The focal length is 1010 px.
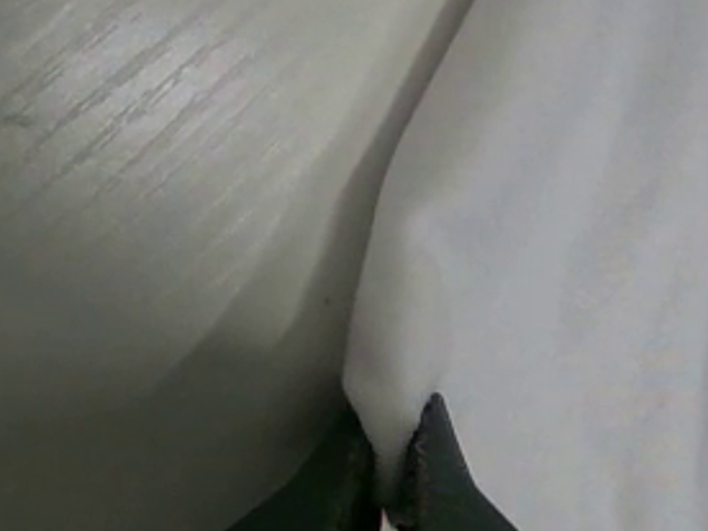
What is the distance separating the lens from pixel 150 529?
124 millimetres

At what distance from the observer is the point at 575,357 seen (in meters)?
0.174

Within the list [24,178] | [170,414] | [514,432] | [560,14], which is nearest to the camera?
[24,178]

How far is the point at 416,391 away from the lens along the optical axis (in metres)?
0.143

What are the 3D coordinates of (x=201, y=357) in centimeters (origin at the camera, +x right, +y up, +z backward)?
(-1.8, -1.1, -12.2)

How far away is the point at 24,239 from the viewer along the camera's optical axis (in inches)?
3.96

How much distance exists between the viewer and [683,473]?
8.55 inches

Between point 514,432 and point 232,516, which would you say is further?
point 514,432

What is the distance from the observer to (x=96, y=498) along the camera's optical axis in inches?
4.58

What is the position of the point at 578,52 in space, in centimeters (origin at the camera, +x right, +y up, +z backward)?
(3.3, 3.1, -14.7)

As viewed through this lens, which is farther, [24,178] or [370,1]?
[370,1]

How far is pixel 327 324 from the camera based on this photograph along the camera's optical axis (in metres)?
0.136

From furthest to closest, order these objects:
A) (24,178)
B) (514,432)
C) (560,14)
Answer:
(514,432) → (560,14) → (24,178)

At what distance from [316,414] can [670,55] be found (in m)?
0.085

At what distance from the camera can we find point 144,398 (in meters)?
0.117

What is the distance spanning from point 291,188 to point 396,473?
37 mm

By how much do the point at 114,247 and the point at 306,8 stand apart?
1.38 inches

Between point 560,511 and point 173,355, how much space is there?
0.097m

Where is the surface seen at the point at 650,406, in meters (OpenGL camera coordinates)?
(0.060, -0.029, -0.199)

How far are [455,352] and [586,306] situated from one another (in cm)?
3.5

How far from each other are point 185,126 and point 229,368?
32mm

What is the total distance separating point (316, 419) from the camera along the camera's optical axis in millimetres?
141

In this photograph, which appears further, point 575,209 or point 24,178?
point 575,209
